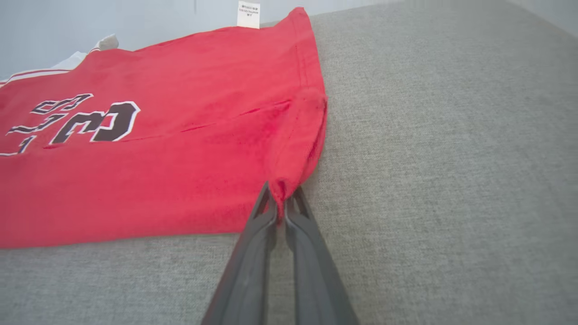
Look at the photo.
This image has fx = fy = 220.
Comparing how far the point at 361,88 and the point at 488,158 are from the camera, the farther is the point at 361,88.
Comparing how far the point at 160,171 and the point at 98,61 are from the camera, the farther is the point at 98,61.
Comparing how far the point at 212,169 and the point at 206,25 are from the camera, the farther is the point at 206,25.
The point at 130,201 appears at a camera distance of 131 millimetres.
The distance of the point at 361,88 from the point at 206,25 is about 405 millimetres.
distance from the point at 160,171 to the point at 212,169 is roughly 34 millimetres
